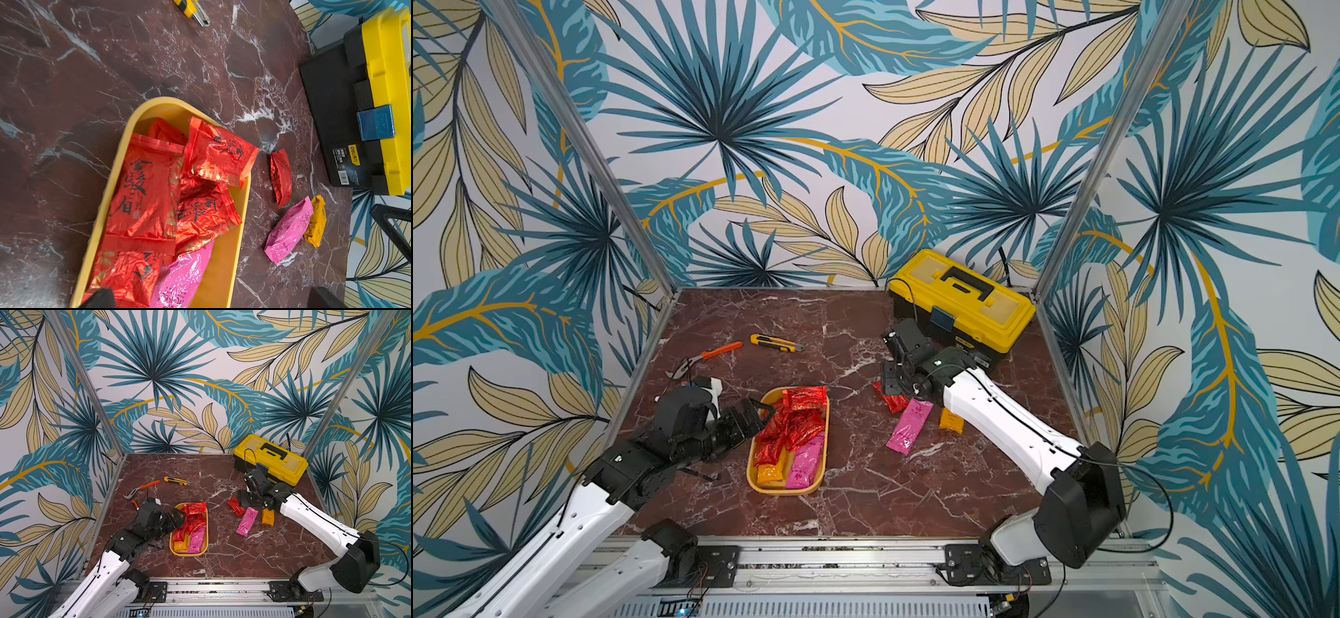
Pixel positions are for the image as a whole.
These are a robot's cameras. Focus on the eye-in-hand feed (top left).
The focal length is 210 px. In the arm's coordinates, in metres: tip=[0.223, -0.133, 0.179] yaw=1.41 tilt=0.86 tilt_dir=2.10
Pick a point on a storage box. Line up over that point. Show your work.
Storage box: pixel (230, 257)
Spot straight below the gripper: (135, 252)
Gap right in the image ≈ 0.125 m
Gap up in the image ≈ -0.033 m
Image right, in the arm's axes = (cos(yaw), sin(yaw)) = (cos(1.41), sin(1.41)) = (0.160, 0.987)
Image up, in the arm's axes = (-sin(yaw), cos(yaw)) = (-0.987, 0.160)
Move = gap right * image right + gap up * image up = 0.125 * (0.160, 0.987) + (-0.033) * (-0.987, 0.160) = (0.053, 0.118) m
New position = tip + move = (0.223, -0.133) + (0.053, 0.118) = (0.276, -0.015) m
Length of the move = sqrt(0.053^2 + 0.118^2) = 0.129 m
Already lined up (within 0.02 m)? 0.129 >= 0.02, so no
